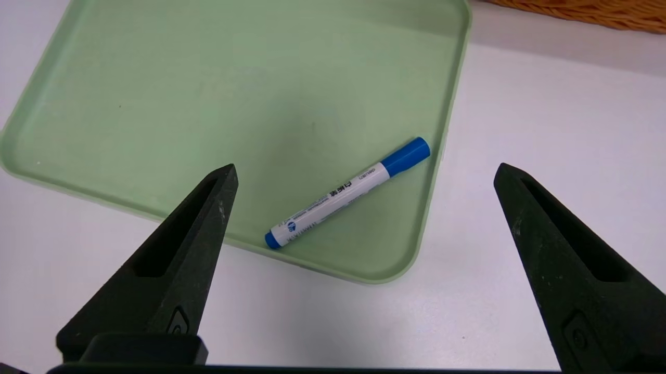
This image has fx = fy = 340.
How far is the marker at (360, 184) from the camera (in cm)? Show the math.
Actual size ~ 14.5 cm
Edges: (266, 243), (428, 143)
Apparent size = sqrt((428 - 266)**2 + (243 - 143)**2) = 190 px
Depth = focal length * actual size / apparent size = 340 * 14.5 / 190 = 25.9 cm
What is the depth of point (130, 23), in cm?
33.6
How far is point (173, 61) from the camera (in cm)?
32.0
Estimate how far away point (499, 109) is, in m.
0.28
